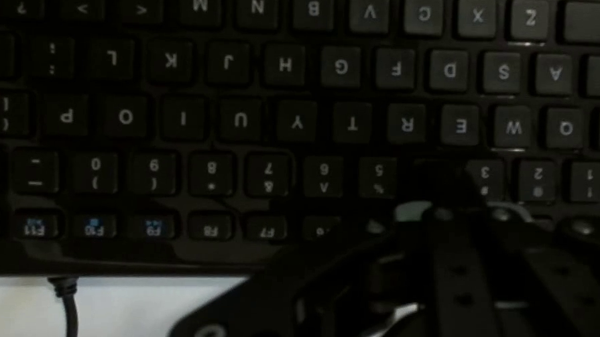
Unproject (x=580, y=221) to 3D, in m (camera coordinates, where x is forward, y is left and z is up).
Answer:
(0.116, -0.069, -0.013)

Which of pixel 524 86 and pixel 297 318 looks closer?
pixel 297 318

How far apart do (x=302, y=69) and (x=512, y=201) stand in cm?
8.8

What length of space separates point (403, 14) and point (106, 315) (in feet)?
0.515

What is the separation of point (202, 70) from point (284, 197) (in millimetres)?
52

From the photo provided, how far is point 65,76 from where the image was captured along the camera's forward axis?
170 millimetres

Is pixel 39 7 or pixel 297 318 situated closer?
pixel 297 318

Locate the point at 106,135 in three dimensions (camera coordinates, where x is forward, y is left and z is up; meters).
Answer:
(0.172, 0.064, 0.011)

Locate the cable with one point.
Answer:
(71, 322)

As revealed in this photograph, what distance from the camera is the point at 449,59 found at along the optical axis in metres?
0.165

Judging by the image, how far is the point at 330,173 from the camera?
0.559 ft

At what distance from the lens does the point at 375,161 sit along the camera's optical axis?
6.66 inches

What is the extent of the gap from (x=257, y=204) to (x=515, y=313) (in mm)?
100

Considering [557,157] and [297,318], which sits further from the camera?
[557,157]

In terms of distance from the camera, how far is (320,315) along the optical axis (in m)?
0.104

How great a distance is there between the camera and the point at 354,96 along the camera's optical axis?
6.65 inches

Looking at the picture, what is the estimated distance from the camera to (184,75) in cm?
16.9

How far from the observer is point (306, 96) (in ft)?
0.558
